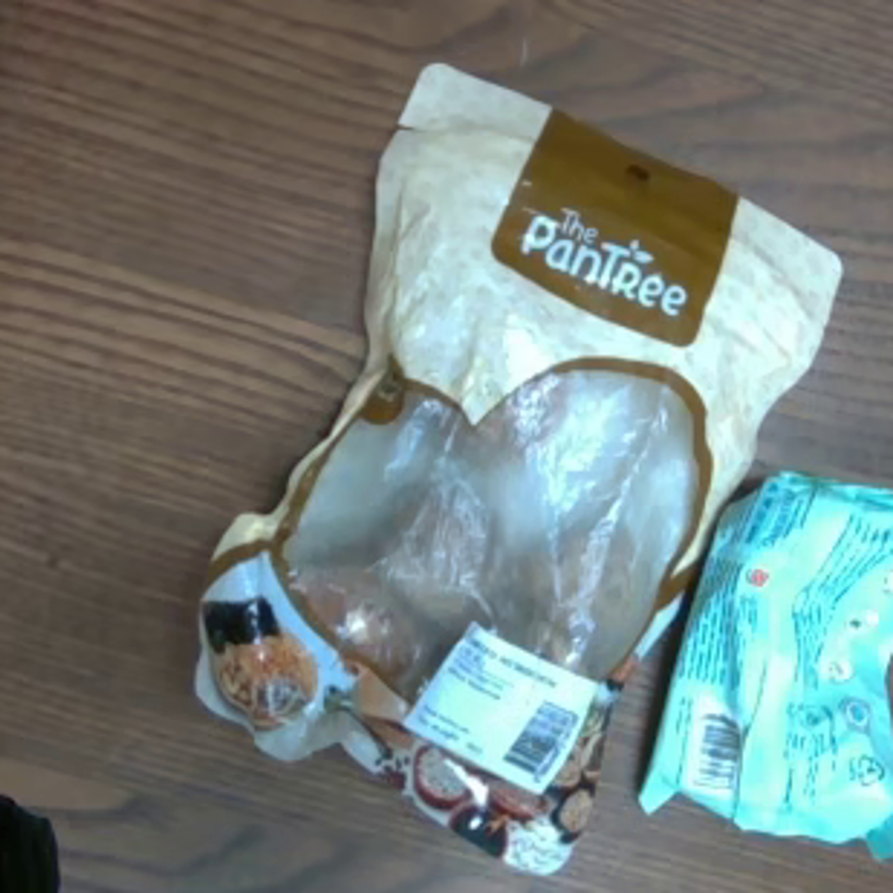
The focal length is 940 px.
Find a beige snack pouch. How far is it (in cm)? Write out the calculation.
Pixel: (437, 608)
Opposite edges: (362, 764), (643, 158)
Size in pixels = √((643 − 362)² + (764 − 158)²) = 668 px
True size ≈ 21.0 cm
Depth = focal length × true size / size in pixels = 940 × 21.0 / 668 = 29.6 cm
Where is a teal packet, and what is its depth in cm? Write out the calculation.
Pixel: (836, 556)
Opposite edges: (769, 831), (853, 486)
Size in pixels = √((853 − 769)² + (831 − 486)²) = 355 px
True size ≈ 11.1 cm
Depth = focal length × true size / size in pixels = 940 × 11.1 / 355 = 29.4 cm
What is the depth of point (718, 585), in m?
0.290
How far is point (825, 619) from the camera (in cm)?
29.1
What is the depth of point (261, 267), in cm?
30.6
